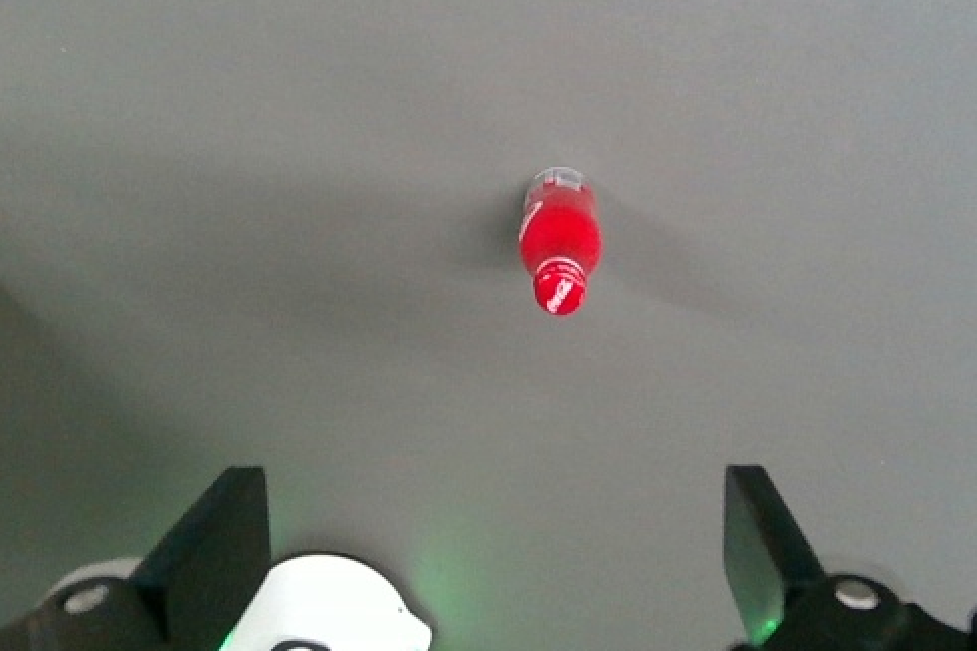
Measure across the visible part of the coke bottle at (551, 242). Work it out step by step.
Real size ≈ 5.0 cm
Edge pixels: (519, 242), (602, 242)
Size in the image = 602 - 519 = 83 px
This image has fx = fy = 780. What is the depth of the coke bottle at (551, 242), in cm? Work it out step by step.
Depth = focal length * real size / size in the image = 780 * 5.0 / 83 = 47.0 cm
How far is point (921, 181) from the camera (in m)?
0.578
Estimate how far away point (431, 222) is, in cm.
58.9
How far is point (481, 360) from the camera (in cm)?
62.3
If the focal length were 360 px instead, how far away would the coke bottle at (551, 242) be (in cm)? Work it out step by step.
Depth = focal length * real size / size in the image = 360 * 5.0 / 83 = 21.7 cm
